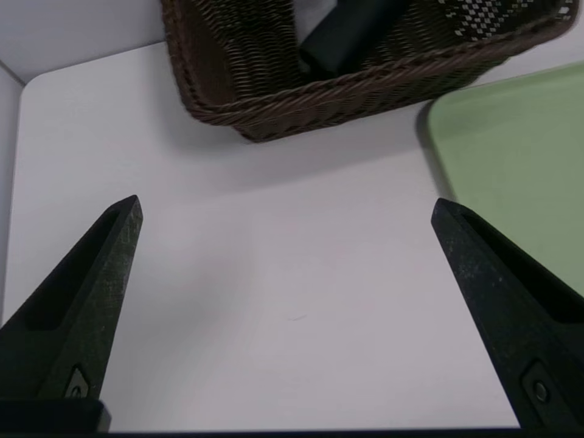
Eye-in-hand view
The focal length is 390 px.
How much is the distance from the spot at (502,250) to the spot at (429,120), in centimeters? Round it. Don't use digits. Thirty centimetres
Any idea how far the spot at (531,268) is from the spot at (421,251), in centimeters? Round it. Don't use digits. Twenty-five centimetres
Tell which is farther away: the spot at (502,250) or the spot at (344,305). The spot at (344,305)
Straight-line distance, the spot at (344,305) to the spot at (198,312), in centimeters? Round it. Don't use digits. Thirteen centimetres
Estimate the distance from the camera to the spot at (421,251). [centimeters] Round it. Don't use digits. Thirty-four centimetres
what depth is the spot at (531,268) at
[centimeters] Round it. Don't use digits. Nine centimetres
